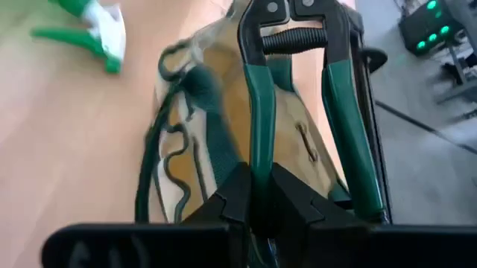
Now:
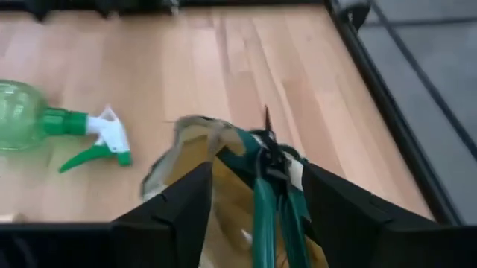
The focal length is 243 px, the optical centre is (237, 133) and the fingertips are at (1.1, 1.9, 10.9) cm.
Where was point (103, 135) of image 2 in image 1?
[100, 29]
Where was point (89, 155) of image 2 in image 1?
[77, 37]
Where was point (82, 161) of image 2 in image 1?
[65, 39]
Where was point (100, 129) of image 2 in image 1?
[99, 21]
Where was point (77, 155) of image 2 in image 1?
[61, 29]
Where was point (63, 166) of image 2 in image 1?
[40, 31]
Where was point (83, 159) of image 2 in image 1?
[68, 38]
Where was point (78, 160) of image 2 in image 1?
[61, 35]
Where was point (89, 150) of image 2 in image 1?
[78, 32]
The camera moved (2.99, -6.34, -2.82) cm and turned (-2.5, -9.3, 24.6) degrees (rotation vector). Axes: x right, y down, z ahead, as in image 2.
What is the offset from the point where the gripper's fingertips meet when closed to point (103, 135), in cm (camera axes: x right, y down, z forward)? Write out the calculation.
Match in image 1: (100, 29)
Lens distortion: small
With the camera's turn undone = (100, 29) rotated by (2.5, 9.3, -24.6) degrees = (116, 80)
Parallax in y = 80 - 135 = -55 px
Pixels from centre = 80 - 133 = -53 px
Depth = (focal length * move down - pixels from centre * move ahead) / parallax = (243 * (-6.34) - (-53) * (-2.82)) / (-55) = (-1540.62 - 149.46) / (-55) = -1690.08 / (-55) = 30.7 cm
Right of the camera ≈ -17.1 cm
Down from the camera ≈ 0.3 cm
From the fingertips = (right, down, depth) - fingertips = (-17.1, 0.3, 30.7) - (1.1, 1.9, 10.9) = (-18.2, -1.6, 19.8) cm
Between the fingers? no
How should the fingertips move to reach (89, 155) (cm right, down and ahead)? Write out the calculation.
Match in image 1: (77, 37)
Lens distortion: small
With the camera's turn undone = (77, 37) rotated by (2.5, 9.3, -24.6) degrees = (102, 96)
Parallax in y = 96 - 155 = -59 px
Pixels from centre = 96 - 133 = -37 px
Depth = (focal length * move down - pixels from centre * move ahead) / parallax = (243 * (-6.34) - (-37) * (-2.82)) / (-59) = (-1540.62 - 104.34) / (-59) = -1644.96 / (-59) = 27.9 cm
Right of the camera ≈ -17.2 cm
Down from the camera ≈ 2.5 cm
From the fingertips = (right, down, depth) - fingertips = (-17.2, 2.5, 27.9) - (1.1, 1.9, 10.9) = (-18.3, 0.6, 17.0) cm
Between the fingers? no
